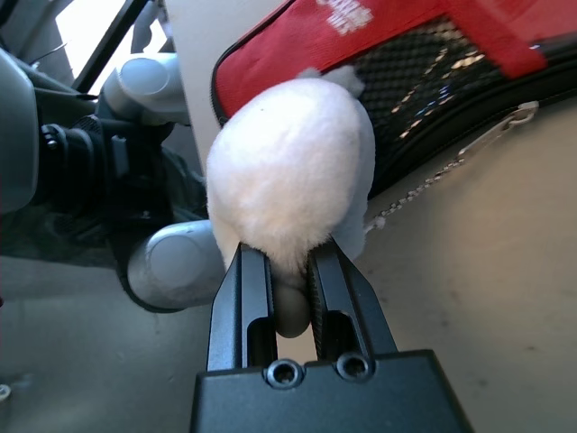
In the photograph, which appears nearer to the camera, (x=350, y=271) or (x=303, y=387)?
(x=303, y=387)

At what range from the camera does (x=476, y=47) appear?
159 millimetres

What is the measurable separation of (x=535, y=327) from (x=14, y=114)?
1.360 ft

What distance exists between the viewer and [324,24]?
0.193m

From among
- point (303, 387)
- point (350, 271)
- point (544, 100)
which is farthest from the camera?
point (544, 100)

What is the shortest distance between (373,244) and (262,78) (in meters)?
0.114

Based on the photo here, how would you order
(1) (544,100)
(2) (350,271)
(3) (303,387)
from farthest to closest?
1. (1) (544,100)
2. (2) (350,271)
3. (3) (303,387)

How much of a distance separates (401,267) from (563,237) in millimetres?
69

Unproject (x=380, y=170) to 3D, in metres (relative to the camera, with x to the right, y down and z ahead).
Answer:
(0.049, -0.024, 0.181)

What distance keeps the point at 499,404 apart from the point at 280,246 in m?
0.132

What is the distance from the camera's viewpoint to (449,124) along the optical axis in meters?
0.167

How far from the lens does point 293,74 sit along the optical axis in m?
0.197

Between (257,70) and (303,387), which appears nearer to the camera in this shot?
(303,387)

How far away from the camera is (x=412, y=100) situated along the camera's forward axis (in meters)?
0.172

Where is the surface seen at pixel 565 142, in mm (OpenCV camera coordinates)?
(122, -32, 152)

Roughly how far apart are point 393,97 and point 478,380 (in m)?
0.140

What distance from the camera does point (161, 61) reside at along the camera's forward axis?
0.490 meters

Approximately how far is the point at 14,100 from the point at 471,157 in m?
0.377

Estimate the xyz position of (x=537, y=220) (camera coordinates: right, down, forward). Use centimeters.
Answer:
(11.1, 0.2, 15.4)

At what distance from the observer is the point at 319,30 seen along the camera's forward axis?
19.4cm

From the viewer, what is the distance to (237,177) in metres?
0.125

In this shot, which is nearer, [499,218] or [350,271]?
[350,271]

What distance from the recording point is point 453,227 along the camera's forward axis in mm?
170
